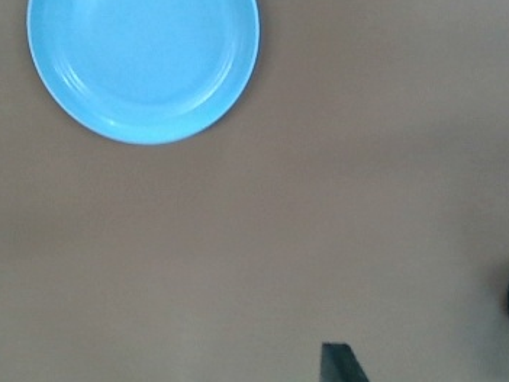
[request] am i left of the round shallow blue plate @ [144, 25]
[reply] No
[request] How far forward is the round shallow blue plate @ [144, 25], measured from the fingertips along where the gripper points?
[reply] Approx. 13.9 inches.
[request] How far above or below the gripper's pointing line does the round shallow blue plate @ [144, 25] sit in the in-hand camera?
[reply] Just 5.2 inches up.
